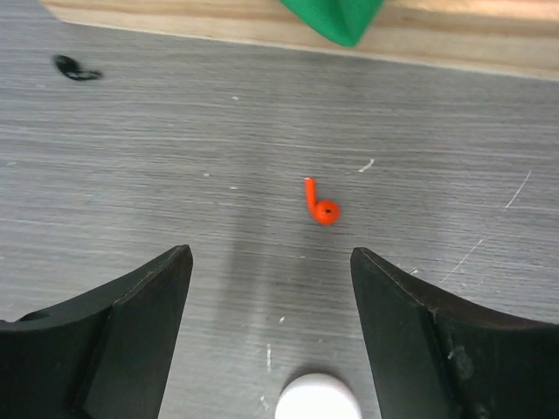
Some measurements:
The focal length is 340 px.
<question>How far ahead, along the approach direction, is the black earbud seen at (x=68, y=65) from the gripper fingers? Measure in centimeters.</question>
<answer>16.0</answer>
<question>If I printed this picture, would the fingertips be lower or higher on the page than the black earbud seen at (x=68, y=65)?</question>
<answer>lower</answer>
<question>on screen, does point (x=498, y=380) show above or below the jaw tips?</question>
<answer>below</answer>
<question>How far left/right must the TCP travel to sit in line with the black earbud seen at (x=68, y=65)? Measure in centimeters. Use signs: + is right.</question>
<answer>-14.9</answer>
